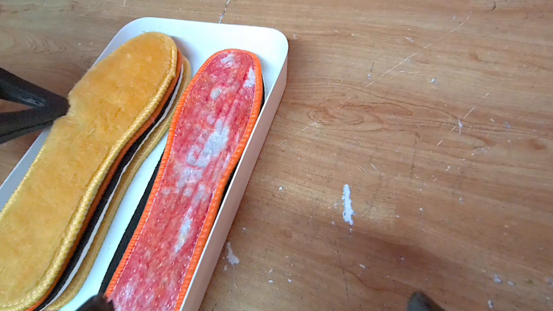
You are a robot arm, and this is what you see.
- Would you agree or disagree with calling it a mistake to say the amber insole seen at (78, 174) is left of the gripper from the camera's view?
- disagree
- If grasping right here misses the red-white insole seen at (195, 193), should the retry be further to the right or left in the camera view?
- left
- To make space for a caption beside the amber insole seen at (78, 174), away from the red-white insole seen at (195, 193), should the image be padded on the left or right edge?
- left
